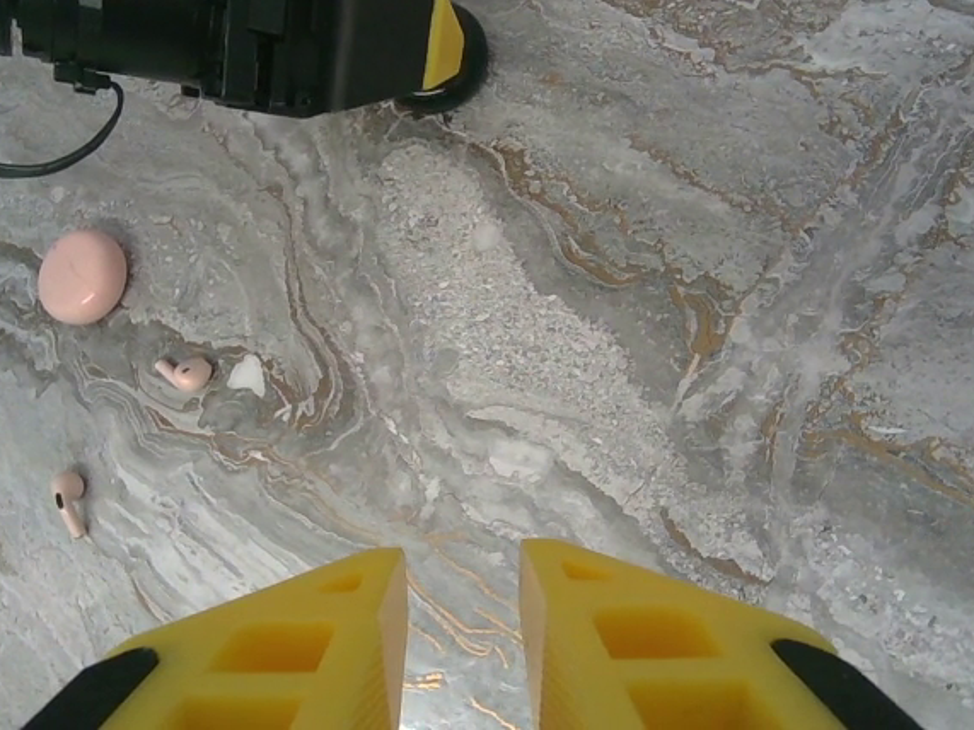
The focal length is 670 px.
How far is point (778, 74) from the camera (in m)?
0.253
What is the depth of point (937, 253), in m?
0.222
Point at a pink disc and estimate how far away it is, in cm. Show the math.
Position in the image: (82, 273)
Edges: (82, 231), (82, 324)
Span in pixels = 324 - 231 = 93 px
Actual span ≈ 4.8 cm
Distance from the camera = focal length * actual span / span in pixels = 670 * 4.8 / 93 = 34.6 cm
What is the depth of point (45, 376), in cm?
35.3
